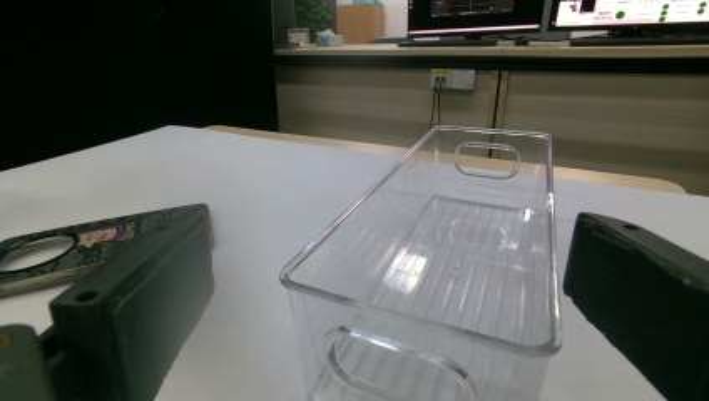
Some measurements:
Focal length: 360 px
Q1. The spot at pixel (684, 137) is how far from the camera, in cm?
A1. About 122.3 cm

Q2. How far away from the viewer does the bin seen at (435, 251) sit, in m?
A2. About 0.285 m

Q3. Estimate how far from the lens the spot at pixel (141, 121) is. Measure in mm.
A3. About 1468 mm

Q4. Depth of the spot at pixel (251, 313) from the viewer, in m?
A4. About 0.230 m

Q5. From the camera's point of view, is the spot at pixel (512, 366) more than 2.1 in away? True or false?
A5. True

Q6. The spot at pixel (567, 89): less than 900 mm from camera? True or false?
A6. False

